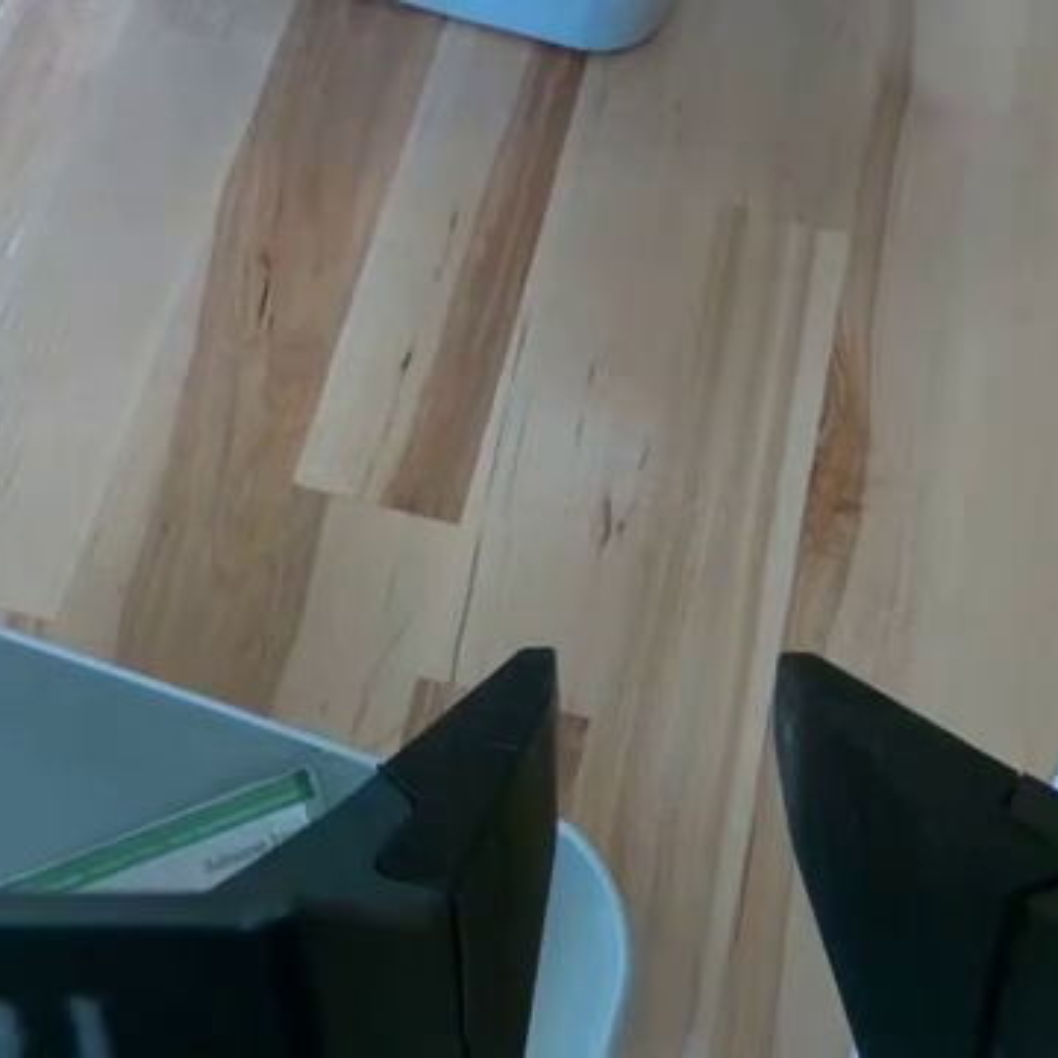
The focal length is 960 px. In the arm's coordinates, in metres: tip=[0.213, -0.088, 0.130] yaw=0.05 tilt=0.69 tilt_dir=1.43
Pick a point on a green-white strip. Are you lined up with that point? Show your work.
Green-white strip: pixel (160, 839)
Spot straight below the gripper: (555, 785)
Offset right in the picture: about -0.090 m
Offset up in the picture: about -0.014 m
Picture right, in the arm's axes = (cos(yaw), sin(yaw)) = (cos(0.05), sin(0.05)) = (0.999, 0.050)
Picture up, in the arm's axes = (-sin(yaw), cos(yaw)) = (-0.050, 0.999)
Move = offset right * picture right + offset up * picture up = -0.090 * (0.999, 0.050) + (-0.014) * (-0.050, 0.999) = (-0.089, -0.018) m
Goal = tip + move = (0.213, -0.088) + (-0.089, -0.018) = (0.124, -0.106) m
Distance to move = sqrt((-0.089)^2 + (-0.018)^2) = 0.091 m
Lined up (within 0.02 m)? 0.091 >= 0.02, so no
